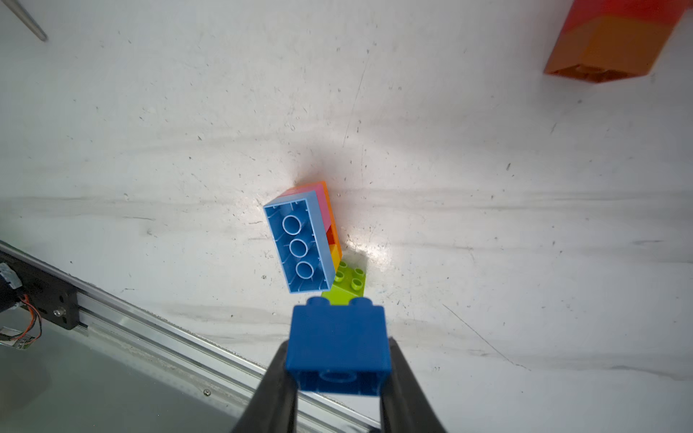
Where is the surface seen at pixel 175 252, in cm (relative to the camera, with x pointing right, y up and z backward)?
(-17.1, -3.5, -25.7)

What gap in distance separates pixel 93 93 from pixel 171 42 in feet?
0.318

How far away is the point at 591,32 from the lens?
4.80 inches

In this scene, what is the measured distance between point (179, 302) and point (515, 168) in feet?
1.142

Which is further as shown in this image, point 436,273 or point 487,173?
point 436,273

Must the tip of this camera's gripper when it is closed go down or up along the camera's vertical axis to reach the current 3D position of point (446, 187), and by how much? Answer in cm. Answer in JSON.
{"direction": "up", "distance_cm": 7.1}

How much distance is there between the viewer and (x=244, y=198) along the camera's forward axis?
0.221 m

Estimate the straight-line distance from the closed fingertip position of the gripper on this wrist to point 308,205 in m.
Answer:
0.085

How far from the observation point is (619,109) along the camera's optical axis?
151 mm

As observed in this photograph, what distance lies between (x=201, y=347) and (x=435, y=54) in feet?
1.197

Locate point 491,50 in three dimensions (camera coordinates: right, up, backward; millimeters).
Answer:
(98, 98, -154)

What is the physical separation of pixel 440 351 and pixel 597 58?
0.225 m

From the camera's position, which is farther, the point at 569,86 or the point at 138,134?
the point at 138,134

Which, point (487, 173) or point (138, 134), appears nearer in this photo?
point (487, 173)

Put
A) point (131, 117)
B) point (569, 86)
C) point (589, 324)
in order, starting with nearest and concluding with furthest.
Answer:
point (569, 86) → point (589, 324) → point (131, 117)

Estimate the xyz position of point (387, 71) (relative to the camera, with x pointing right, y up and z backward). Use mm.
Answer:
(35, 94, -169)

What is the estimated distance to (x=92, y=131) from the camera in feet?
0.758

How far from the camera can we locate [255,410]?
0.206 ft

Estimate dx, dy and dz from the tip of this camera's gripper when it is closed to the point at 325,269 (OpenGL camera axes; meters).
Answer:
(-0.009, 0.017, -0.068)

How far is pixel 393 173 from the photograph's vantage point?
7.44 inches

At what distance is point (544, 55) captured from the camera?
0.150 m

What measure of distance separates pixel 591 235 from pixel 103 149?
0.421 m

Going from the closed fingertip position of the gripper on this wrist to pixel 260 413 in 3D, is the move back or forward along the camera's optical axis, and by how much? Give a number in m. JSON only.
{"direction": "back", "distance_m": 0.033}

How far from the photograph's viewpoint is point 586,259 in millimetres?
180

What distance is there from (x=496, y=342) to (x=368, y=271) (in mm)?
128

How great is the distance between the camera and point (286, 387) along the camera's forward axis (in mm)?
73

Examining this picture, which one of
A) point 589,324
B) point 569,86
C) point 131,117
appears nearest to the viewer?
point 569,86
